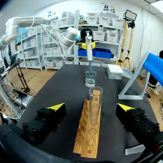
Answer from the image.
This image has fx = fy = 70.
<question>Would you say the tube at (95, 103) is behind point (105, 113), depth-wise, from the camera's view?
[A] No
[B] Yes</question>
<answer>[A]</answer>
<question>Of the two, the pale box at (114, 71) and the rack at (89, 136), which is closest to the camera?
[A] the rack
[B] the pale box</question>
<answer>[A]</answer>
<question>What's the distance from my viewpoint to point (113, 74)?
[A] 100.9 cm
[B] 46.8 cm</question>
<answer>[B]</answer>
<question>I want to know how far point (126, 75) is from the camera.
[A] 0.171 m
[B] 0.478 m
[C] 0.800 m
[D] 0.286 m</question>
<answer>[B]</answer>
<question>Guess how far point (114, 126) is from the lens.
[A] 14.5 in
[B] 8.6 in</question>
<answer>[B]</answer>
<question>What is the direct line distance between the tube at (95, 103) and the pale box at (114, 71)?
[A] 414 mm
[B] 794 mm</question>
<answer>[A]</answer>
